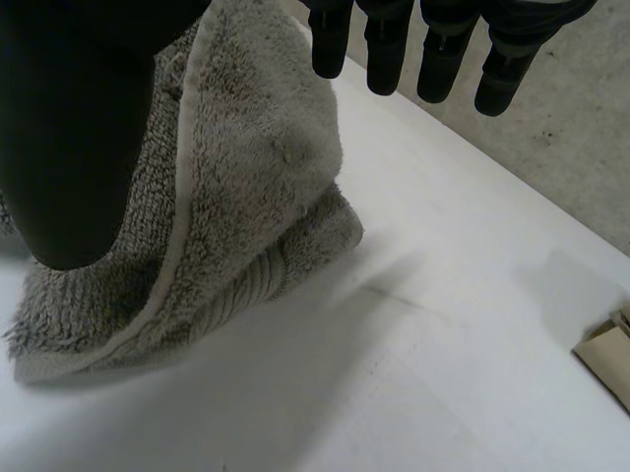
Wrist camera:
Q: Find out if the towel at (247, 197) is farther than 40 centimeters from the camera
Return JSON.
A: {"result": false}
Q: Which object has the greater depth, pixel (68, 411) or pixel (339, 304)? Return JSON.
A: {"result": "pixel (339, 304)"}
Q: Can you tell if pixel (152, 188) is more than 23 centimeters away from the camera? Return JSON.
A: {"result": false}
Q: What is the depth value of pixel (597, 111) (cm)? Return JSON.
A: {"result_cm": 55.0}
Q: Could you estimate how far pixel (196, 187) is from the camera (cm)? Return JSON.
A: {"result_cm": 13.5}
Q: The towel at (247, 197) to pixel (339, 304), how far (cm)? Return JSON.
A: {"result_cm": 8.4}
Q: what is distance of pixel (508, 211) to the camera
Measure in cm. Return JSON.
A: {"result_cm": 46.0}
